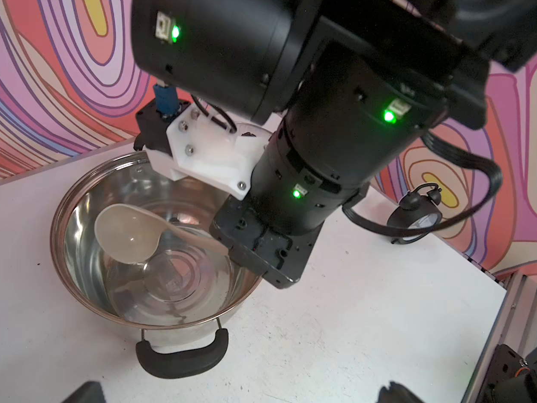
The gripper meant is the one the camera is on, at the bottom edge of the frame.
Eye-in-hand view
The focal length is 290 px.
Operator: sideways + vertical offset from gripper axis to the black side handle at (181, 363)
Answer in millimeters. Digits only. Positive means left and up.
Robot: (+54, -121)
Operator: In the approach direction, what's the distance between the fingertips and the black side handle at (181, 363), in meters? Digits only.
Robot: 0.118
